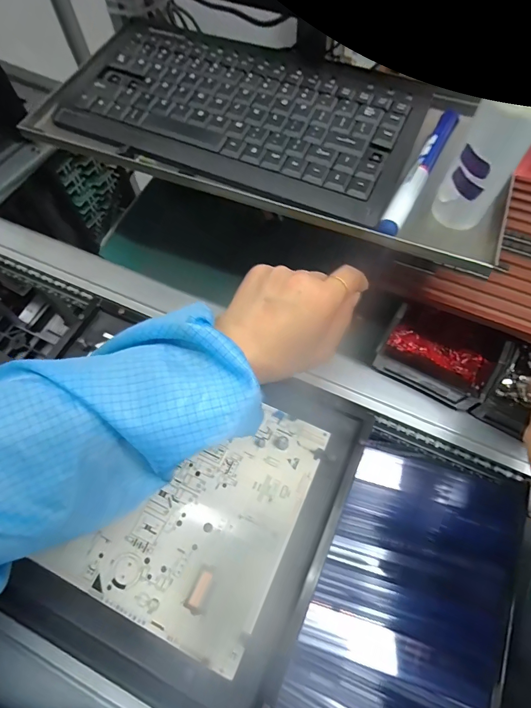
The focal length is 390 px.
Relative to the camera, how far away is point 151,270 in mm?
513

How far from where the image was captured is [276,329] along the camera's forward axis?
0.266 m

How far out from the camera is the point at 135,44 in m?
0.367

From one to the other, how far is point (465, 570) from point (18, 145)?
32.81 inches

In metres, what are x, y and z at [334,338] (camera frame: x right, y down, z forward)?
(0.052, -0.012, 0.290)

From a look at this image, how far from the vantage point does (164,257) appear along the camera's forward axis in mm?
514

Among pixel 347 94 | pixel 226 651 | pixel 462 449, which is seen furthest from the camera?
pixel 462 449

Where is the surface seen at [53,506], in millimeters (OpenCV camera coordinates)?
(-128, 93, 234)

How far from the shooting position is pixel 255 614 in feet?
1.025

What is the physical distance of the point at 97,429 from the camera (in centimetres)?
24.0

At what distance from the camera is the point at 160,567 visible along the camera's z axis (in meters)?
0.328

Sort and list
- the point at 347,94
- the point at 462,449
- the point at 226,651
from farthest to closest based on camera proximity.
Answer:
the point at 462,449 > the point at 347,94 > the point at 226,651

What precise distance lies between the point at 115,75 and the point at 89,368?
0.294 m

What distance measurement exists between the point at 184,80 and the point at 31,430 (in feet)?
1.054

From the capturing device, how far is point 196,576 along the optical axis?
12.84 inches

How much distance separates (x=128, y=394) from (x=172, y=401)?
0.027 metres

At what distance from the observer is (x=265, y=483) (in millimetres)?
359

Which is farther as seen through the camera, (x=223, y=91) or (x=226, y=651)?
(x=223, y=91)

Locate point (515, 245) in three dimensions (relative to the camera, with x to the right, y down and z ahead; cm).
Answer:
(22.9, -10.0, 35.5)

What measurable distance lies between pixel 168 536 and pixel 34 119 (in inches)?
15.44

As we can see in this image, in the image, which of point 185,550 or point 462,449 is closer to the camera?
point 185,550

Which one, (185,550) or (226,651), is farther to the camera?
(185,550)

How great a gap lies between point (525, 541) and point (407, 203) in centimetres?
29.9
